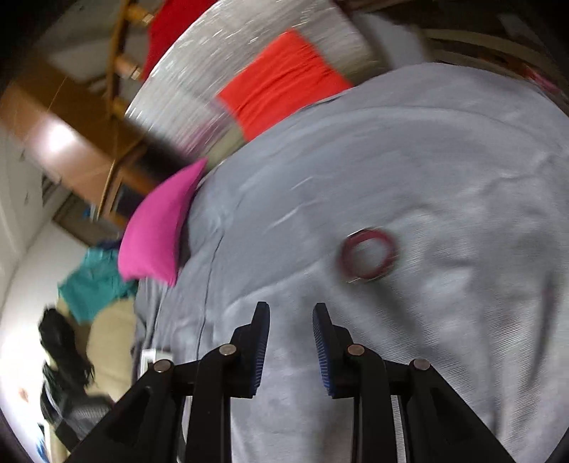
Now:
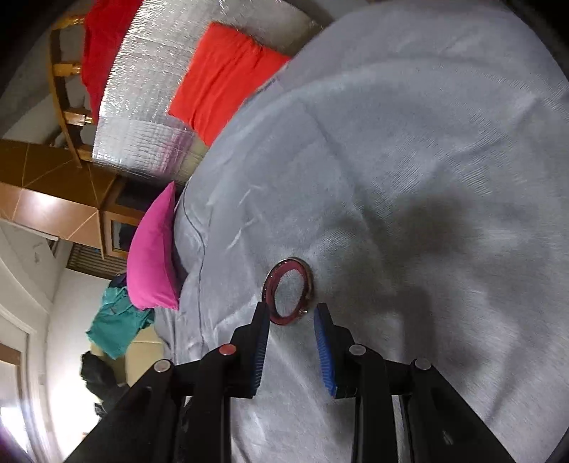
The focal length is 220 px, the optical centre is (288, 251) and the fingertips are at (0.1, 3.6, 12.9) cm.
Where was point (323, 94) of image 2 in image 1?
[401, 119]
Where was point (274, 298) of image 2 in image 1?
[348, 260]
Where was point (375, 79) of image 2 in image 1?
[447, 120]
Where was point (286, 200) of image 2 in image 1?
[361, 188]
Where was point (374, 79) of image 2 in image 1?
[446, 120]
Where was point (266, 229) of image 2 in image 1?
[335, 208]
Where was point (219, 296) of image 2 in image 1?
[250, 270]
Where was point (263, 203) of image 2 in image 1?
[329, 189]
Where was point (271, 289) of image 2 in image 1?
[345, 253]
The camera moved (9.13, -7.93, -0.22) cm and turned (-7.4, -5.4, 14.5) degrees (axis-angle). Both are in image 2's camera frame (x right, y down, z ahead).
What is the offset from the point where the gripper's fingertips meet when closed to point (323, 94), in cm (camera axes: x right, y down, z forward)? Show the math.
Match in image 1: (401, 119)
Lens distortion: too large to triangulate
Depth ≈ 21.3 cm
Right of the camera ≈ 4.3 cm
Down from the camera ≈ -19.0 cm
Offset = (right, down, depth) - fingertips = (4.3, -19.0, 21.3) - (0.1, 3.6, 12.9) = (4.2, -22.6, 8.4) cm
If I closed now, would that point be between the fingertips? no
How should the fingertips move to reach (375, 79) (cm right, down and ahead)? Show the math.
Match in image 1: (447, 120)
Lens distortion: too large to triangulate
Depth ≈ 15.0 cm
Right of the camera ≈ 8.4 cm
Down from the camera ≈ -16.5 cm
Offset = (right, down, depth) - fingertips = (8.4, -16.5, 15.0) - (0.1, 3.6, 12.9) = (8.3, -20.1, 2.1) cm
If I closed now, would that point be between the fingertips? no
